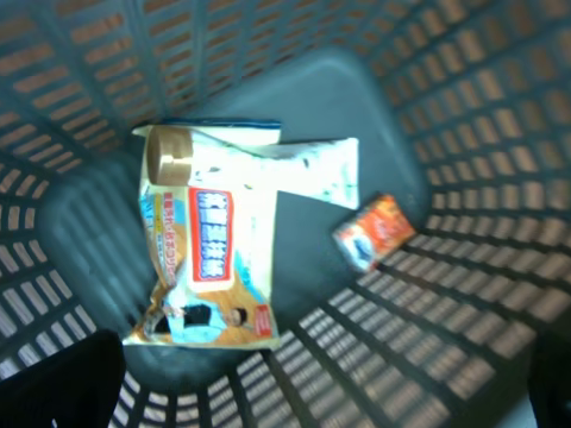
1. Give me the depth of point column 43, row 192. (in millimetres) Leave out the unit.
338
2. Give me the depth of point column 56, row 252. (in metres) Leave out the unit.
0.350
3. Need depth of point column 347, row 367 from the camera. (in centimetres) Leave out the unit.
28.7
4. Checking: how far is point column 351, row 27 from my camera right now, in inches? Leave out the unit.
14.6
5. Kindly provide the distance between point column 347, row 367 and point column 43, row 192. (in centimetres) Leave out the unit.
28.7
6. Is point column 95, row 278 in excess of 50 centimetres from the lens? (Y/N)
N
